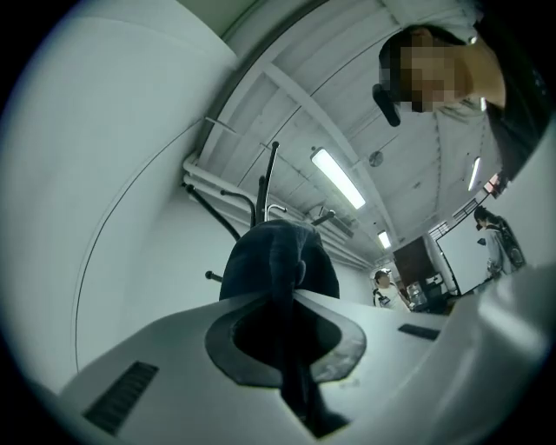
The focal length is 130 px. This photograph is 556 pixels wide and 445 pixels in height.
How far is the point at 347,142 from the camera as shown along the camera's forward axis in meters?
1.263

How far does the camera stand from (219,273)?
1.315 metres

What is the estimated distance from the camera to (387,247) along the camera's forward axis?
3.293 meters

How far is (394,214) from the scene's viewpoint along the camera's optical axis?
2.579 m

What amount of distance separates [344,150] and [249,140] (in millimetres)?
1130

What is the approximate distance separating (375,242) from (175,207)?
4.858 m

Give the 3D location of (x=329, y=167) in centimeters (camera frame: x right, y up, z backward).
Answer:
(57.1, 64.3, -138.6)

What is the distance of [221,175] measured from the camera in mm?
1714

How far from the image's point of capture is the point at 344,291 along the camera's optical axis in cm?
283.4

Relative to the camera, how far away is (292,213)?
2.114 m

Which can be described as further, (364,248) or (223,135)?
(364,248)

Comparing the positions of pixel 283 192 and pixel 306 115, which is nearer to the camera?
pixel 306 115

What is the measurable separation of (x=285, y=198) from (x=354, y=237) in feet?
7.791

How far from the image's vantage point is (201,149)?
1370 mm

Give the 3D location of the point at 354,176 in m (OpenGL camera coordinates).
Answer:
(1.163, 0.734, -1.810)

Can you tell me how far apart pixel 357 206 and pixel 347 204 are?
0.178 m

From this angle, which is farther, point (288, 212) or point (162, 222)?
point (288, 212)

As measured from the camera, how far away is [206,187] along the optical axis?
1.404 meters

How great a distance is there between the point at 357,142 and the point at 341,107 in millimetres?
506

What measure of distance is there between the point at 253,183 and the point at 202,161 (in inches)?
29.92

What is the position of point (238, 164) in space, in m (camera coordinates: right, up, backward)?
(-0.552, 0.782, -1.621)

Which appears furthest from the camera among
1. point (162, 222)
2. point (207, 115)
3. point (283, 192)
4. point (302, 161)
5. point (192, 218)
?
point (283, 192)

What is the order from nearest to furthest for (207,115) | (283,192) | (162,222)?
(207,115) < (162,222) < (283,192)
